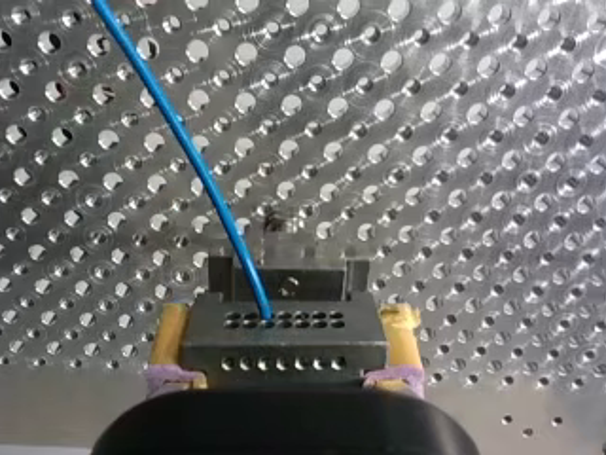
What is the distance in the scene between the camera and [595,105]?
0.26 metres

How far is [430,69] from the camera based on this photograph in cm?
25.0

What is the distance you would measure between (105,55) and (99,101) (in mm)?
20

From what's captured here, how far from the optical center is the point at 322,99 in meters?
0.25

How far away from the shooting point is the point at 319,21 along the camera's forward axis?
0.24 meters

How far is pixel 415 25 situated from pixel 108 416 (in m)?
0.27

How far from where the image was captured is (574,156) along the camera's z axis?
0.27 metres

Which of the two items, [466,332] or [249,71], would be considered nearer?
[249,71]

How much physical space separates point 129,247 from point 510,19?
0.20m

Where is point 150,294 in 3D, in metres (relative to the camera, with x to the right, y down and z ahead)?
(-0.080, 0.035, 0.297)

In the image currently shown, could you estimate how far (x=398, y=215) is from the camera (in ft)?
0.93

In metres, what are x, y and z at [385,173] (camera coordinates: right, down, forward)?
(0.039, -0.025, 0.272)

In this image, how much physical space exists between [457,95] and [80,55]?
163 mm

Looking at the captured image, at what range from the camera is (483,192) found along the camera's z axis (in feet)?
0.91

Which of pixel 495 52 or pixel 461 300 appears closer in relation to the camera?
pixel 495 52

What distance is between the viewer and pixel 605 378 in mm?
336

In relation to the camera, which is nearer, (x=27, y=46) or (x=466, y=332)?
(x=27, y=46)

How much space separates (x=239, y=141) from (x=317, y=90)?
42 mm

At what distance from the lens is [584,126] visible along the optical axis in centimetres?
26.4

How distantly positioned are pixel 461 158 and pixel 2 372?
27.5 cm

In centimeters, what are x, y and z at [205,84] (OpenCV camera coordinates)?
(-4.2, -6.2, 24.8)
